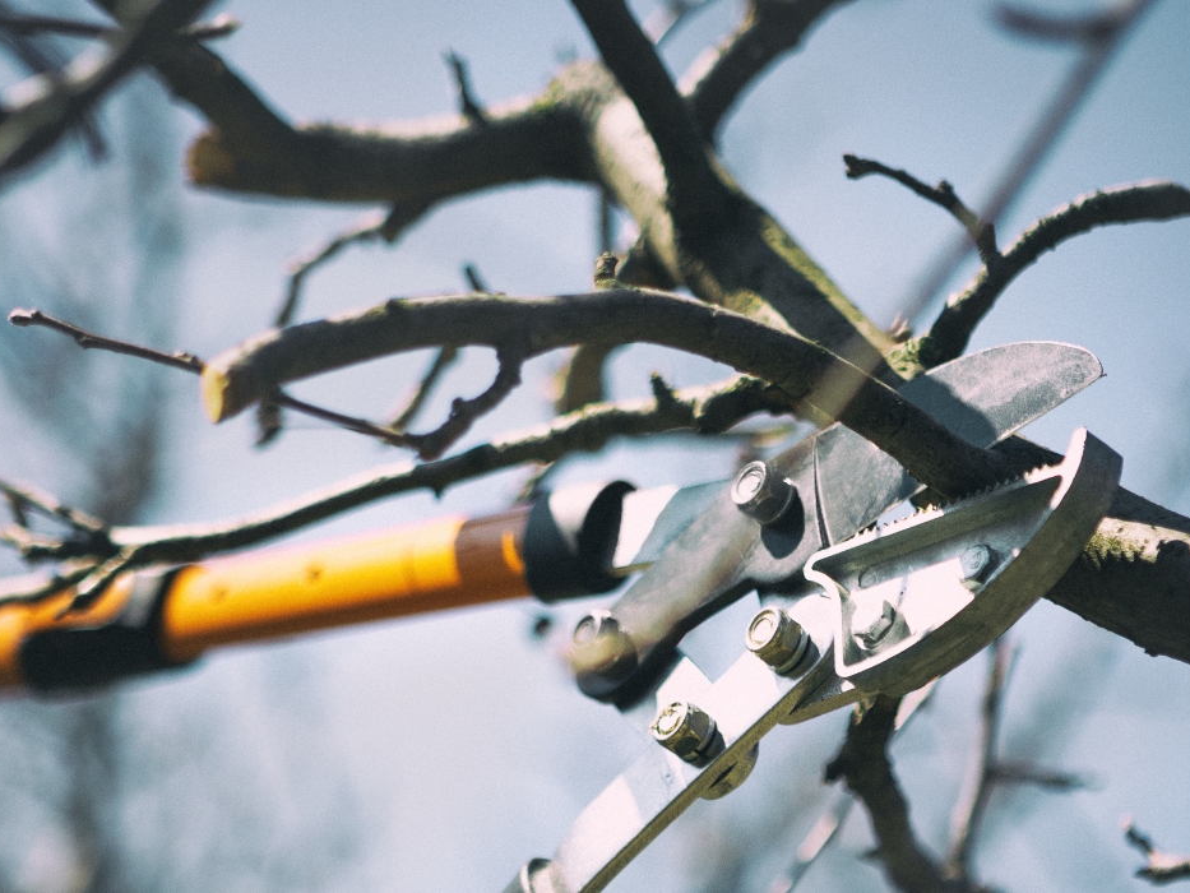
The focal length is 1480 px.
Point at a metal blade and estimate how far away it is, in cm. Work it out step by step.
Position in the image: (939, 394)
Edge pixels: (617, 540), (1092, 356)
Size in the image = sqrt((1092 - 617)^2 + (540 - 356)^2) = 509 px
Real size ≈ 15.3 cm
Distance from the camera = focal length * real size / size in the image = 1480 * 15.3 / 509 = 44.5 cm
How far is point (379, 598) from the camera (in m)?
0.620
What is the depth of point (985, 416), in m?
0.442
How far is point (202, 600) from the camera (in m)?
0.684
